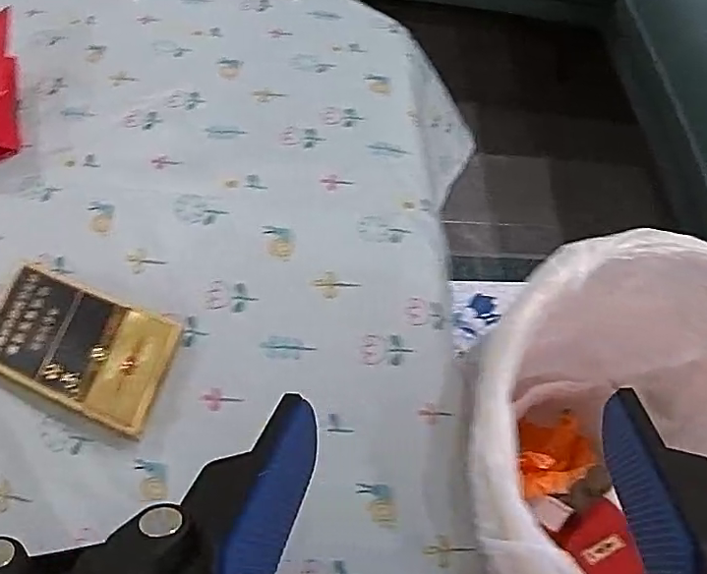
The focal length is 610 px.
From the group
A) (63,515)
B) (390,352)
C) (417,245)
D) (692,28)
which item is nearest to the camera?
(63,515)

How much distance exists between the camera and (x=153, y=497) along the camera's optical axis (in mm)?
236

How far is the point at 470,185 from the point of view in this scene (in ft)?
2.983

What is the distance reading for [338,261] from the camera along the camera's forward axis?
301mm

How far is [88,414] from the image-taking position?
0.789ft

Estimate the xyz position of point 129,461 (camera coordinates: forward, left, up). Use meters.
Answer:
(0.242, 0.098, -0.075)

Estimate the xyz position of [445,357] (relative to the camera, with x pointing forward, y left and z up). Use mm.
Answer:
(281, -43, -33)

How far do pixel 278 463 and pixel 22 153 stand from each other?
0.297 metres

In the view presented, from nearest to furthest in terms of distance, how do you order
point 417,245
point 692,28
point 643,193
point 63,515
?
point 63,515 → point 417,245 → point 692,28 → point 643,193

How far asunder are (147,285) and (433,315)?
0.140m

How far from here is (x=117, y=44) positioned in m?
0.361

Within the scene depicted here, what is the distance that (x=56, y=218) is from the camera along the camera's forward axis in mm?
293

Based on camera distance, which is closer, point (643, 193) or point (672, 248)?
point (672, 248)

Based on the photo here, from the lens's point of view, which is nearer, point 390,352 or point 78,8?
point 390,352

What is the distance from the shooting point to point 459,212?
883mm

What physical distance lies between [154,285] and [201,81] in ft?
0.467

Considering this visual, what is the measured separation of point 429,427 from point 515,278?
60.8 centimetres

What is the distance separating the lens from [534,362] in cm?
39.1

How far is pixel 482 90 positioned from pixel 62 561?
105.3 cm

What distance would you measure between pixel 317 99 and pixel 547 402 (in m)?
0.274

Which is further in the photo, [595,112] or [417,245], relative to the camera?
[595,112]

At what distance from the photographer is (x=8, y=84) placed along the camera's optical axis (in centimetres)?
32.4

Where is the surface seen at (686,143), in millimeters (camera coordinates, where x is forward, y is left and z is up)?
(615, -386, 165)
